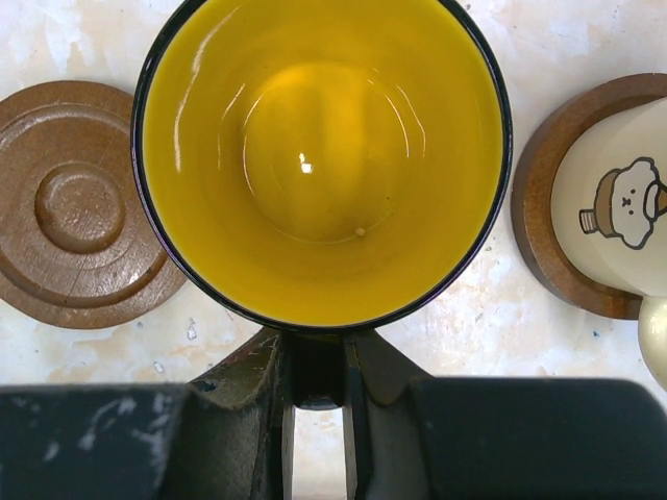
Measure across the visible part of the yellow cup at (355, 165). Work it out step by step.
Real span ≈ 9.0 cm
Opposite edges: (134, 165), (509, 165)
Apparent span = 509 − 134 = 375 px
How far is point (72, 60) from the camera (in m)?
0.180
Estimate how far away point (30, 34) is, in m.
0.179
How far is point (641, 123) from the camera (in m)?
0.142
